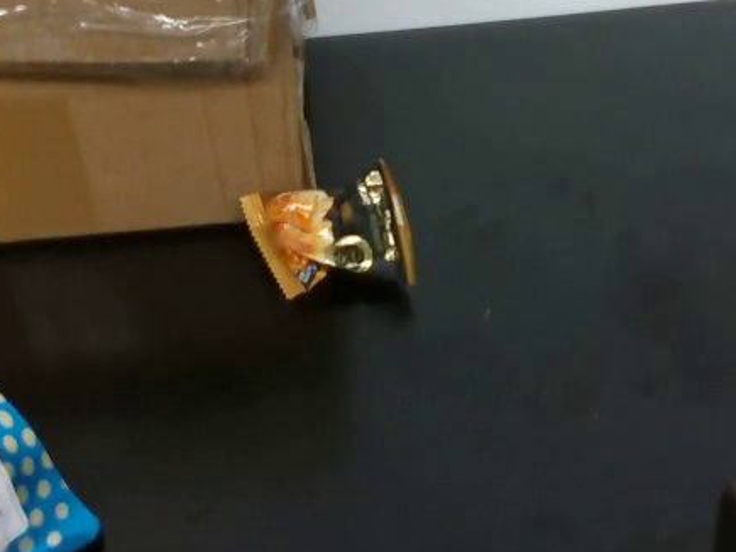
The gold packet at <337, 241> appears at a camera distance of 46.7 cm.
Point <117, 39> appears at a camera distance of 41.8 cm.
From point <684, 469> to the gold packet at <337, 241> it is 18.0 cm.
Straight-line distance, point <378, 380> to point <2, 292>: 18.6 cm.
